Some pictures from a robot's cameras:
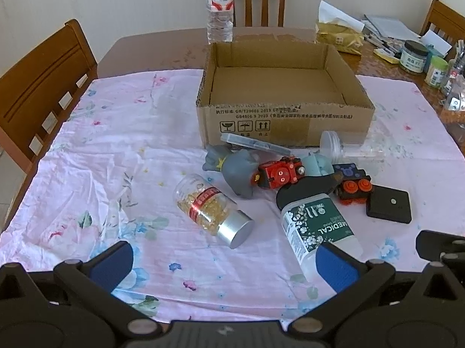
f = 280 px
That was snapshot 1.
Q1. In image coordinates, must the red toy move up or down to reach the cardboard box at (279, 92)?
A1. Up

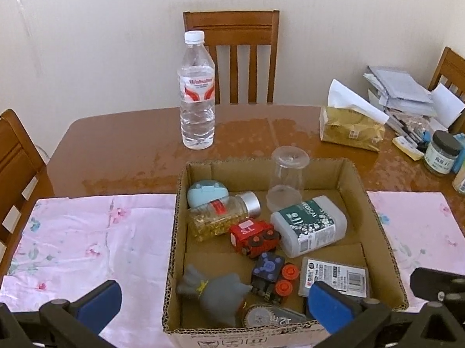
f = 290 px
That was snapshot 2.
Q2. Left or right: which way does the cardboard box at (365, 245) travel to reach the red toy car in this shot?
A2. Left

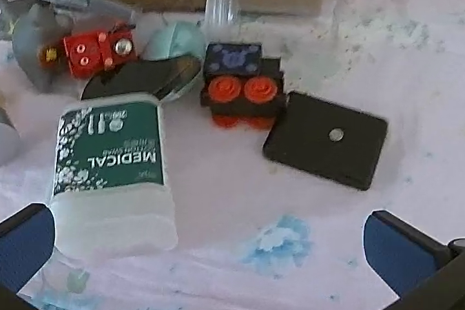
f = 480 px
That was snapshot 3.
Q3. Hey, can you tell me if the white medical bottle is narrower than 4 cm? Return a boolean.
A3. False

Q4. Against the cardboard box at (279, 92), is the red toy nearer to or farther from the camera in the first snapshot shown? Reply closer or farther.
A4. Closer

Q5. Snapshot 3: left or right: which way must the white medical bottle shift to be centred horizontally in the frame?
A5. Right

